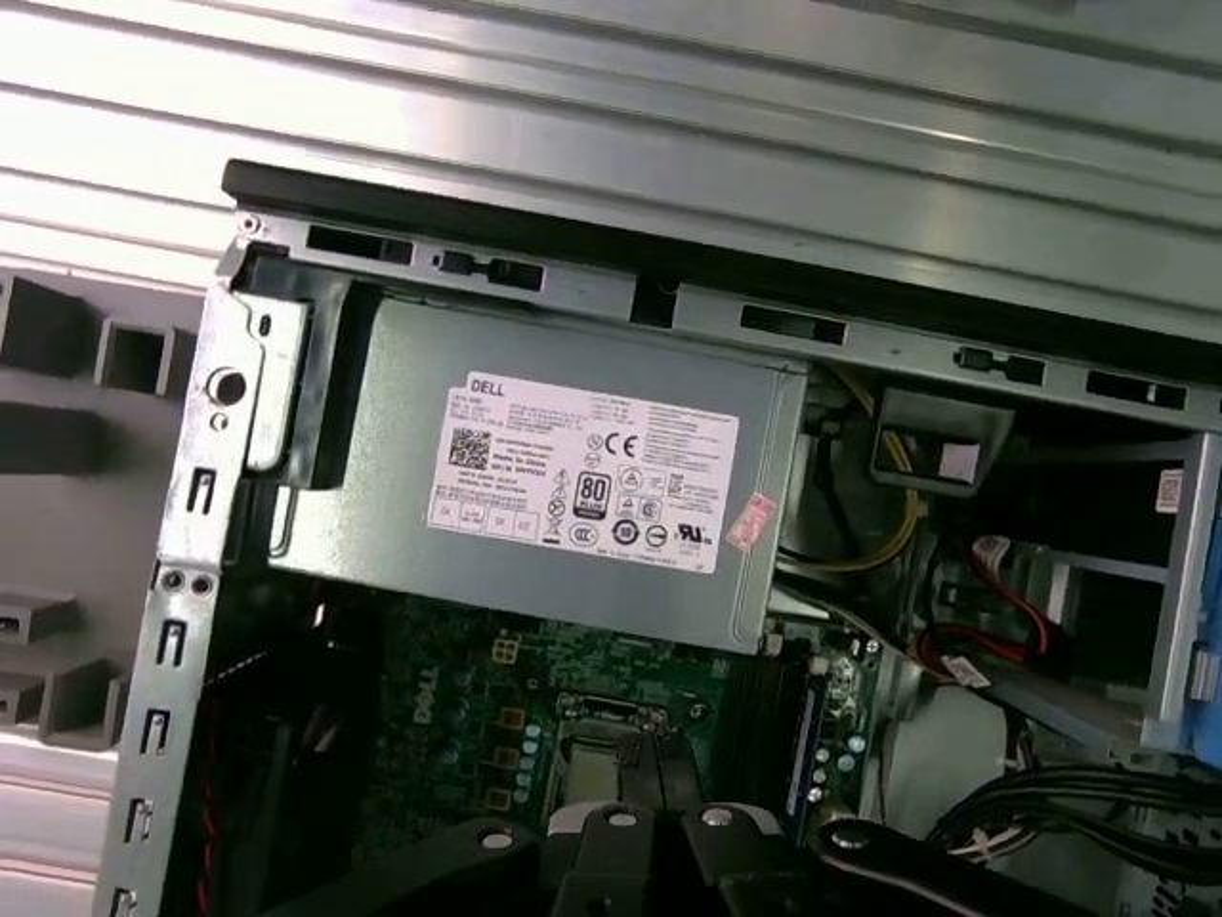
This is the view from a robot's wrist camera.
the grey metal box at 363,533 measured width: 7.6 centimetres.
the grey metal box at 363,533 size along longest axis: 11.1 centimetres.
